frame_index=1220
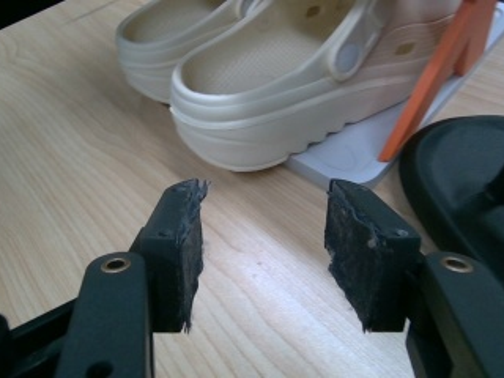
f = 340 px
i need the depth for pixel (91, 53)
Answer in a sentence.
The picture puts pixel (91, 53) at a depth of 36.6 cm.

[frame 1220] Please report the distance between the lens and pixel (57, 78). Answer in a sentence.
Pixel (57, 78) appears at a camera distance of 34.3 cm.

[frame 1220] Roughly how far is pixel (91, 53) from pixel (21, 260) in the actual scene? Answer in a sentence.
Measured in 3D, the distance from pixel (91, 53) to pixel (21, 260) is 24.9 cm.

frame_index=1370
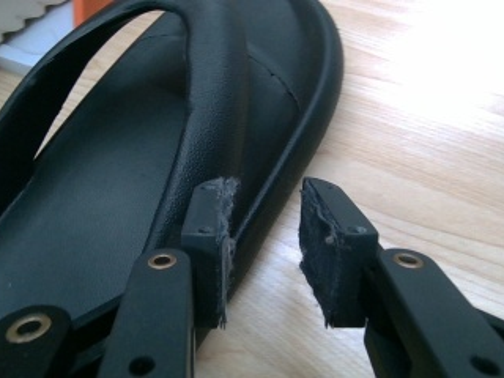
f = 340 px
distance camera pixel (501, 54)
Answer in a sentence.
From the viewpoint of this photo, pixel (501, 54) is 18.5 cm away.

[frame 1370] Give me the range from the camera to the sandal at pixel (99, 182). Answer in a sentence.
The sandal at pixel (99, 182) sits 15.7 cm from the camera.

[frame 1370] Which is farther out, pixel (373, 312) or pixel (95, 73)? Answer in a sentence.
Given pixel (373, 312) and pixel (95, 73), the farther one from the lens is pixel (95, 73).

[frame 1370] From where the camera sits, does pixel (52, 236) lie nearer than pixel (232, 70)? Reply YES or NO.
NO

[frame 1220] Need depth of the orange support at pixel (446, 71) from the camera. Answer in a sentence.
The distance between the lens and the orange support at pixel (446, 71) is 20.5 cm.

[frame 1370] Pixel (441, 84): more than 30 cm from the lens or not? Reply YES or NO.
NO

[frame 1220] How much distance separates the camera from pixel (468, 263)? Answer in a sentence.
The distance between the lens and pixel (468, 263) is 7.1 cm.

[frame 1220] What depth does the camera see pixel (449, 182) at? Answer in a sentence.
From the lens, pixel (449, 182) is about 19.4 cm away.

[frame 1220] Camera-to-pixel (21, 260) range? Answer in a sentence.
Pixel (21, 260) lies at roughly 21.4 cm from the camera.

